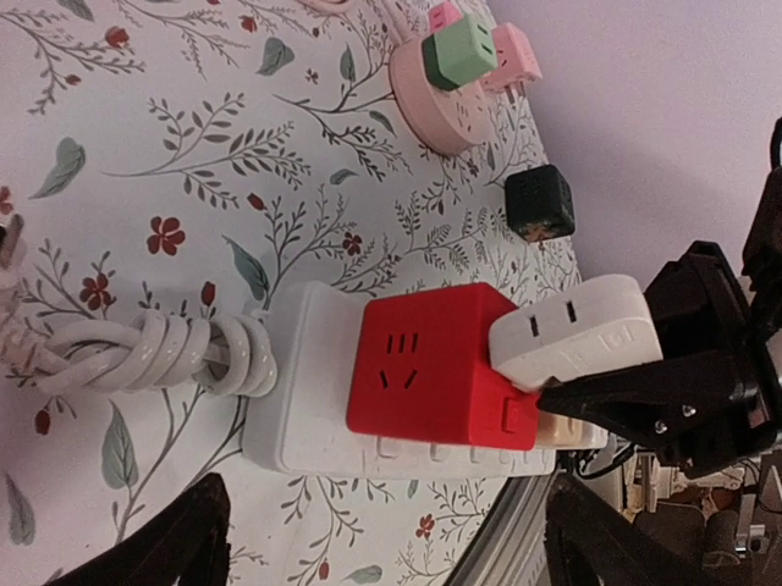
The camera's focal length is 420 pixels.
Question: If the arms must not cross, with one working from the image's left and the other from its right, which object goes to the right arm, the pink cube plug at (517, 60) or the white power strip at (297, 434)?
Answer: The pink cube plug

Question: Advising a photographer using on-camera flash on two matching objects: which risks being overexposed, the white power strip at (297, 434) or the pink cube plug at (517, 60)?
Answer: The white power strip

Question: Which way should the pink cube plug at (517, 60) slide to reach the farther side edge of the photo, right or left?
Answer: Left

Question: In a top-to-bottom list of what's in the photo, would the pink cube plug at (517, 60) be placed after the red cube-shaped plug at (428, 385)?
Answer: No

Question: Using a heat-style depth colormap where near is light and far is dark, would the white power strip at (297, 434) or the pink cube plug at (517, 60) be the darker patch? Answer the white power strip at (297, 434) or the pink cube plug at (517, 60).
Answer: The pink cube plug

Question: If you nudge a selection box from the white power strip at (297, 434) to the red cube-shaped plug at (428, 385) on this image using arrow keys, do you press right or left?
Answer: Right

